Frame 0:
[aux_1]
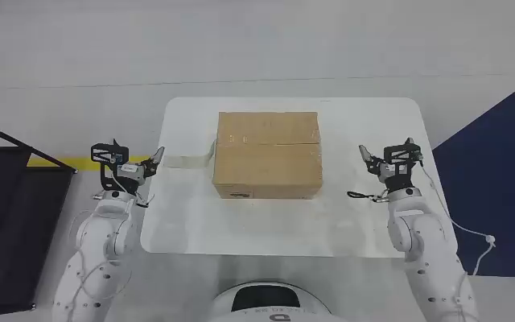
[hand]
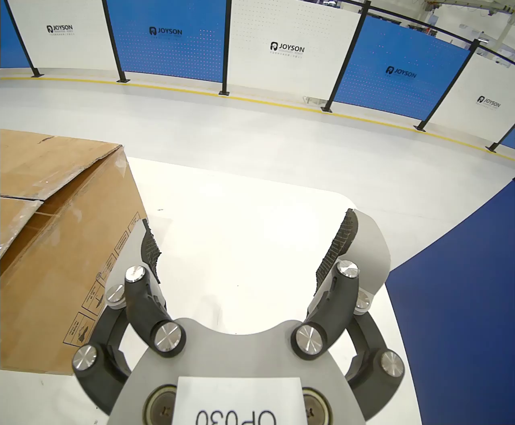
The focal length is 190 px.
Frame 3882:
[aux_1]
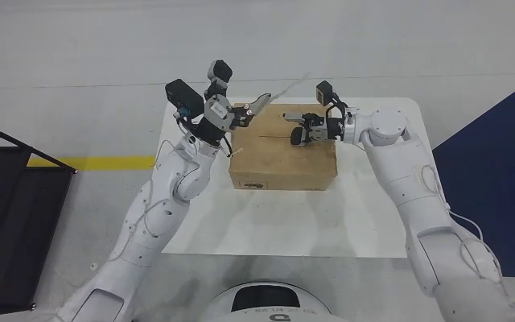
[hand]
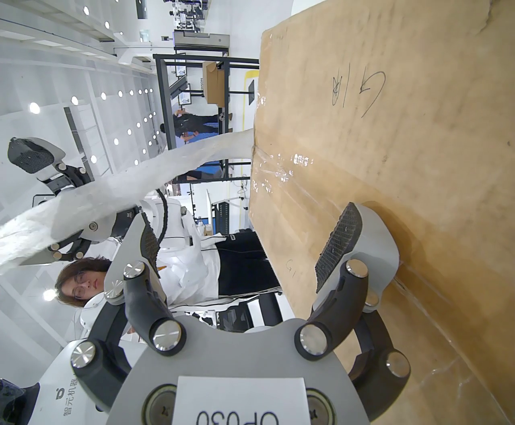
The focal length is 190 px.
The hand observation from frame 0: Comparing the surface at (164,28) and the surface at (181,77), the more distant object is the surface at (181,77).
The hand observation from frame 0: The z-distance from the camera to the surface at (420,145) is 7.7 ft.
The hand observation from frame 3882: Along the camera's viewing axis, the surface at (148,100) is 18.8 ft out.
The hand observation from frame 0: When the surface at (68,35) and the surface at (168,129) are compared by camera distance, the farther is the surface at (68,35).
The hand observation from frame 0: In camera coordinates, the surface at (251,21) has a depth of 6.6 ft.
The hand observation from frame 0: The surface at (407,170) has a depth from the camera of 6.2 ft.
